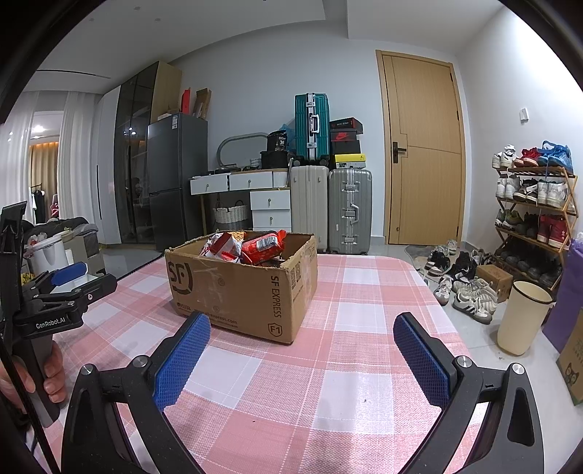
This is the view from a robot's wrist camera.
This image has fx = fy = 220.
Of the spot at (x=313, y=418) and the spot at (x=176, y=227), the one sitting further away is the spot at (x=176, y=227).
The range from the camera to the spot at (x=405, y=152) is 2.21 m.
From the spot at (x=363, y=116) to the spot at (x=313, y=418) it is 2.71 m.
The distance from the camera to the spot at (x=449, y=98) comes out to 1.88 m.
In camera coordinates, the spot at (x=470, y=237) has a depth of 2.27 m.
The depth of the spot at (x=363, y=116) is 2.15 m.
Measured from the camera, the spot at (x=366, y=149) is 2.28 m away.
